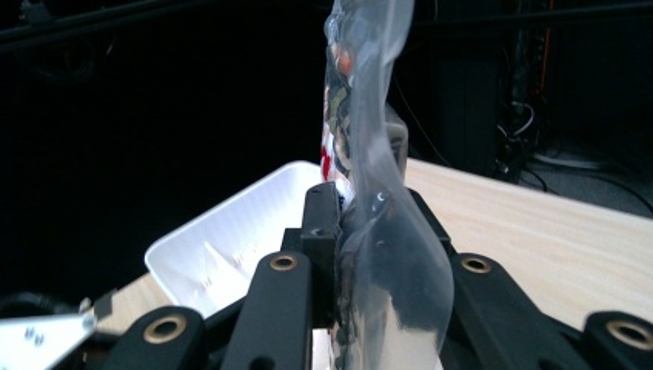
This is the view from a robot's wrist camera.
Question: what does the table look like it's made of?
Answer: light-coloured wood

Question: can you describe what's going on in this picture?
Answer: a black gripper is holding a shiny clear plastic package above a light wooden table, with a white container behind it and a dark background.

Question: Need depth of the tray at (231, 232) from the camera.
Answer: 449 mm

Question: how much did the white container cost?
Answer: i can't tell what the white container cost from a photo.

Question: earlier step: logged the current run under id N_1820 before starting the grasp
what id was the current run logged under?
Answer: the run was logged under id N_1820.

